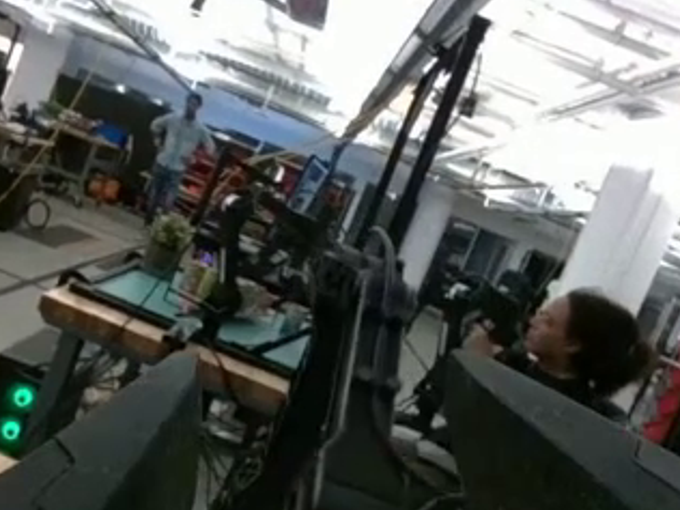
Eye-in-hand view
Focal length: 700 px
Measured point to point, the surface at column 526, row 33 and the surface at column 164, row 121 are 2.9 m apart.
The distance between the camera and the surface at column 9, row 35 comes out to 5.6 m.
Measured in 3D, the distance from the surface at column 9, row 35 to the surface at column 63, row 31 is 0.4 m.
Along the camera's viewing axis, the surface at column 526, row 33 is 5.0 m out.
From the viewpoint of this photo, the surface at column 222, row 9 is 5.7 m away.
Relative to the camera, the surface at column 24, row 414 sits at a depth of 2.1 m.
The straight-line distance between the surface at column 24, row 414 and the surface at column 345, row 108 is 4.1 m.
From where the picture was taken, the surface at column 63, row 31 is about 5.8 m away.
